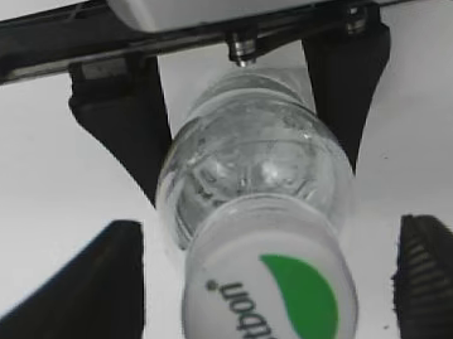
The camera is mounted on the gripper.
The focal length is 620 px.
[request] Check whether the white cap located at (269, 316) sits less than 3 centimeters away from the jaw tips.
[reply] Yes
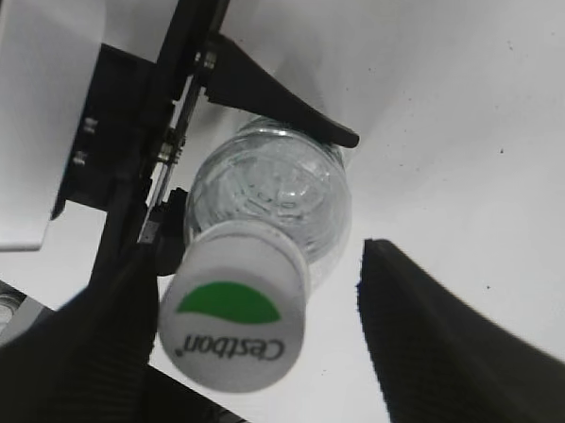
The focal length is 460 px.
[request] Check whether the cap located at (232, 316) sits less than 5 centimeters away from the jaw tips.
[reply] Yes
